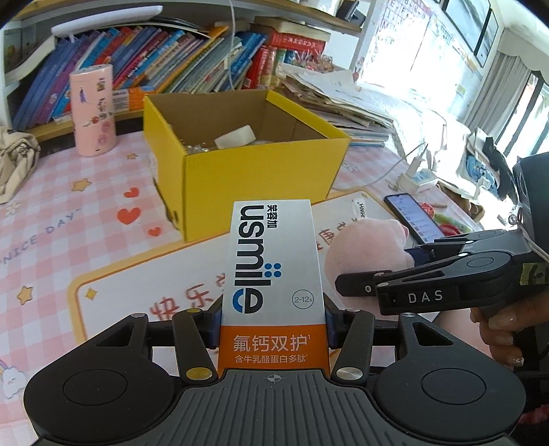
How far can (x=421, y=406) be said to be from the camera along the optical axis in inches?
1.68

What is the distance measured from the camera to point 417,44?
109.3 centimetres

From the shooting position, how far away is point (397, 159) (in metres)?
0.672

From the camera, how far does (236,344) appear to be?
106 millimetres

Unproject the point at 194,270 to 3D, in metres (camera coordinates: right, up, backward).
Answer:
(-0.090, -0.037, -0.269)

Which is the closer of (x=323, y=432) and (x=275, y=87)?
(x=323, y=432)

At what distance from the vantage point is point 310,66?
0.646m

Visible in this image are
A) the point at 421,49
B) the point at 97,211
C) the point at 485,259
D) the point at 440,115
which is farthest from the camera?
the point at 440,115

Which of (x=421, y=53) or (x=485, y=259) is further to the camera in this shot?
(x=421, y=53)

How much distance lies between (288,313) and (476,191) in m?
1.595

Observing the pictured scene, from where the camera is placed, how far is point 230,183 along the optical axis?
0.263m

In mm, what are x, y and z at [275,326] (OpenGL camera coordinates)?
(0, -41, -111)

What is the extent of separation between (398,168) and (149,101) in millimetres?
600

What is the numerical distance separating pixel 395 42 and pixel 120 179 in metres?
1.506

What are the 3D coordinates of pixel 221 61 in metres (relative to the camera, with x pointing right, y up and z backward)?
(-0.139, 0.444, -0.530)

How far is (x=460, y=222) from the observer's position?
0.510 m

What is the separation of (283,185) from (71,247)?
0.282m

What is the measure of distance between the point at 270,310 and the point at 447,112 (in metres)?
2.895

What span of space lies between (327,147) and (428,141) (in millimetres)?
1477

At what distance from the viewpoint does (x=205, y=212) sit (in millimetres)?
274

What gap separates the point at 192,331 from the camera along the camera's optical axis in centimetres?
8.2

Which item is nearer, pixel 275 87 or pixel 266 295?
pixel 266 295

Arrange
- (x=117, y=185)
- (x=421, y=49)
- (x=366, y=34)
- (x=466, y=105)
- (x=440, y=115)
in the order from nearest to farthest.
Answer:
(x=117, y=185) → (x=366, y=34) → (x=421, y=49) → (x=440, y=115) → (x=466, y=105)
